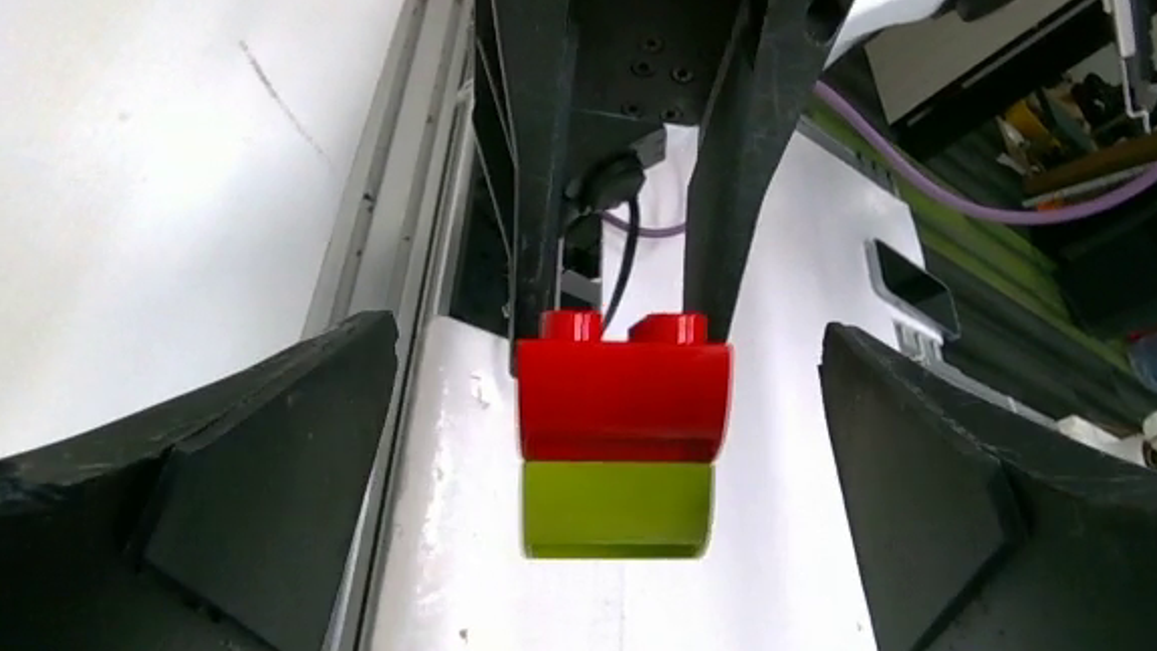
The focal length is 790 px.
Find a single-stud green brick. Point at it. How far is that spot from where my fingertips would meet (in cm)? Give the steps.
Where the fingertips would meet: pixel (602, 338), depth ≈ 14.9 cm
Single-stud green brick: pixel (583, 508), depth ≈ 12.7 cm
Forward = object depth - fingertip depth = 12.7 - 14.9 = -2.2 cm
Right of the fingertips ≈ -0.2 cm
Down from the fingertips ≈ 2.5 cm
Straight-line distance = √(forward² + right² + down²) = √((-2.2)² + (-0.2)² + 2.5²) = 3.3 cm
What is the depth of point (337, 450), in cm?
12.3
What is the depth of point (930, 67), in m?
3.584
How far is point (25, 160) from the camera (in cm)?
36.9
